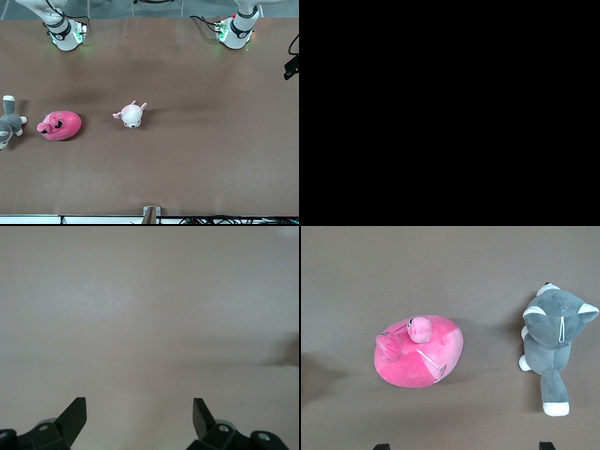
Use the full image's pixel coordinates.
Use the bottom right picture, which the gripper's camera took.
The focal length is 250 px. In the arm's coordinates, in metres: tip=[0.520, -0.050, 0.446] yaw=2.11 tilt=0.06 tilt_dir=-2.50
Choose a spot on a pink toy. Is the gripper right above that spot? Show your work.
Pink toy: pixel (419, 360)
Going straight down, the gripper lands at: (477, 369)
Offset right in the image ≈ -0.104 m
Offset up in the image ≈ 0.033 m
Image right, in the arm's axes = (cos(yaw), sin(yaw)) = (cos(2.11), sin(2.11)) = (-0.513, 0.858)
Image up, in the arm's axes = (-sin(yaw), cos(yaw)) = (-0.858, -0.513)
Move = offset right × image right + offset up × image up = -0.104 × (-0.513, 0.858) + 0.033 × (-0.858, -0.513) = (0.025, -0.106) m
Goal = tip + move = (0.520, -0.050) + (0.025, -0.106) = (0.545, -0.156) m
Length of the move = √(0.025² + (-0.106)²) = 0.109 m
Lined up (within 0.02 m)? 0.109 ≥ 0.02, so no
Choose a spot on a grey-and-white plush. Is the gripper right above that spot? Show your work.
Grey-and-white plush: pixel (553, 345)
Going straight down, the gripper lands at: (477, 369)
Offset right in the image ≈ 0.151 m
Offset up in the image ≈ 0.059 m
Image right, in the arm's axes = (cos(yaw), sin(yaw)) = (cos(2.11), sin(2.11)) = (-0.513, 0.858)
Image up, in the arm's axes = (-sin(yaw), cos(yaw)) = (-0.858, -0.513)
Move = offset right × image right + offset up × image up = 0.151 × (-0.513, 0.858) + 0.059 × (-0.858, -0.513) = (-0.128, 0.099) m
Goal = tip + move = (0.520, -0.050) + (-0.128, 0.099) = (0.392, 0.049) m
Length of the move = √((-0.128)² + 0.099²) = 0.162 m
Lined up (within 0.02 m)? 0.162 ≥ 0.02, so no
